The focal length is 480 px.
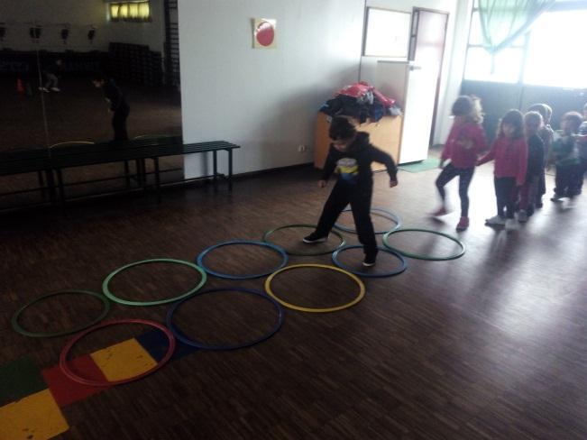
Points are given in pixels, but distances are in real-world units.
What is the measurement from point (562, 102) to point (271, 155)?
529 cm

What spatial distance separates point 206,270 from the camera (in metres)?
4.09

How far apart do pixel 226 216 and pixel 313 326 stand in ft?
8.00

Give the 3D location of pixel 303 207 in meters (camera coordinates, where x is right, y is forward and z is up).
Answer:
(0.12, 5.86, 0.15)

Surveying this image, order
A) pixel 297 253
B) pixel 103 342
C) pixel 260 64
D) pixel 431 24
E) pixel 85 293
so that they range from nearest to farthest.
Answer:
pixel 103 342
pixel 85 293
pixel 297 253
pixel 260 64
pixel 431 24

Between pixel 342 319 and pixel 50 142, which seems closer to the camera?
pixel 342 319

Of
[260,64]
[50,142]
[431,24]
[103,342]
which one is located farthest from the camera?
[431,24]

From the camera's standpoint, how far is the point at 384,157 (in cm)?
401

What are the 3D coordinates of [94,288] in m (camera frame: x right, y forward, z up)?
(-1.58, 3.79, -0.54)

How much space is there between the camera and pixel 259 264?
4.27 metres

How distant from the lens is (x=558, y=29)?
333 inches

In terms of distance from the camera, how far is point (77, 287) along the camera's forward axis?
3799mm

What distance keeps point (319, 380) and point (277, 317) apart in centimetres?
73

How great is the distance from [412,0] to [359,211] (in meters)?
5.62

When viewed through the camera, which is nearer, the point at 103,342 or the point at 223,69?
the point at 103,342

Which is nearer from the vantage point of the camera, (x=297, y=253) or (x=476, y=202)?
(x=297, y=253)

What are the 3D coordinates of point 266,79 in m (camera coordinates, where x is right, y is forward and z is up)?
(-0.39, 6.87, 2.02)

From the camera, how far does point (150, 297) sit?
3660 millimetres

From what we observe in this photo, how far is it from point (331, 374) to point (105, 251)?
262 centimetres

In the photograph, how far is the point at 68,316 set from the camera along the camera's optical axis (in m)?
3.38

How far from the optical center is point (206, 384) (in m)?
2.74

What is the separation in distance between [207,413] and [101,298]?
4.97 feet

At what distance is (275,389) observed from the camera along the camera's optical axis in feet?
8.92
